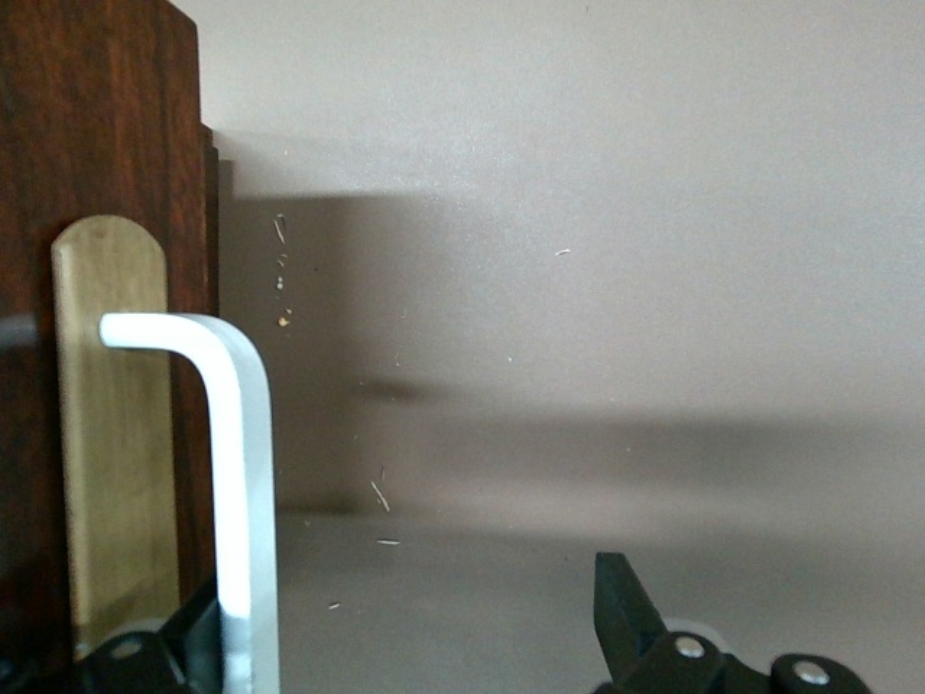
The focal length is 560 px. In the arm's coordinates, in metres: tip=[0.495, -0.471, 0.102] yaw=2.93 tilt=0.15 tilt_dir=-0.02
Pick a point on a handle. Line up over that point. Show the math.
Handle: pixel (237, 492)
Where the gripper would land: (479, 453)
Gap right in the picture ≈ -0.030 m
Gap up in the picture ≈ 0.040 m (measured in the arm's xy plane; from this camera angle, the point appears below the landing spot)
Picture right, in the arm's axes = (cos(yaw), sin(yaw)) = (cos(2.93), sin(2.93)) = (-0.978, 0.210)
Picture up, in the arm's axes = (-sin(yaw), cos(yaw)) = (-0.210, -0.978)
Move = gap right × picture right + gap up × picture up = -0.030 × (-0.978, 0.210) + 0.040 × (-0.210, -0.978) = (0.021, -0.045) m
Target = tip + move = (0.495, -0.471) + (0.021, -0.045) = (0.516, -0.516) m
Distance to move = √(0.021² + (-0.045)²) = 0.050 m
Lined up before moving (within 0.02 m)? 0.050 ≥ 0.02, so no
